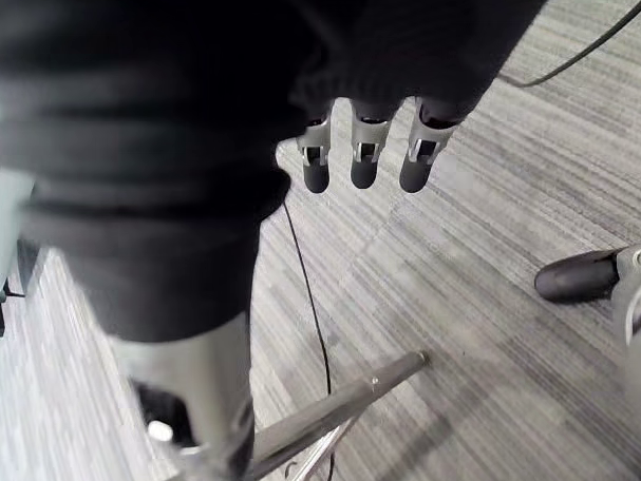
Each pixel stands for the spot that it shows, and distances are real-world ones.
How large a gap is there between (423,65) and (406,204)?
60.4 centimetres

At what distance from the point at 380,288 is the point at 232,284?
0.618 m

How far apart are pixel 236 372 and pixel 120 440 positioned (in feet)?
4.192

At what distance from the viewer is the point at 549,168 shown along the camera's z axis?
53.8 cm

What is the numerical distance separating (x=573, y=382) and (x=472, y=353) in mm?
142

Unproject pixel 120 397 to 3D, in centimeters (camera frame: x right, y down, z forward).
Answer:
(-66.6, 52.4, 103.1)

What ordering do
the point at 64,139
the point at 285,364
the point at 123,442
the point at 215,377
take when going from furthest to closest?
the point at 123,442, the point at 285,364, the point at 215,377, the point at 64,139

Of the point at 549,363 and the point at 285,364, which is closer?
the point at 549,363

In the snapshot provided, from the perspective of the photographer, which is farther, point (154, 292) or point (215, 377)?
point (215, 377)

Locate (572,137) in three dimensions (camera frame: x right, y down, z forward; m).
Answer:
(0.402, -0.164, 0.526)

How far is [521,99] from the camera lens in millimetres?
569

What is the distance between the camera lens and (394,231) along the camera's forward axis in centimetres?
66.1

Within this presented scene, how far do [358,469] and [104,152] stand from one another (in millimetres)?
787

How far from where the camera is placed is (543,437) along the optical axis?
1.637ft

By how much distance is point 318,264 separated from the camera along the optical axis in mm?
752

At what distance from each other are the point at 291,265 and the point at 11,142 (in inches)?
29.60

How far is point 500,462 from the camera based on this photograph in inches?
20.61

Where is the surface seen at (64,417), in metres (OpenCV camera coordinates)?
(-1.022, 0.707, 1.219)

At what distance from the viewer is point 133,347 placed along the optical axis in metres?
0.074

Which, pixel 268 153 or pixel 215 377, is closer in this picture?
pixel 268 153

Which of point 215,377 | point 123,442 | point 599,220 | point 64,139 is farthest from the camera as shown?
point 123,442

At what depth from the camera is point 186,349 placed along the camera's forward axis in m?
0.074

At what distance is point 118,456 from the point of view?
1.006 meters
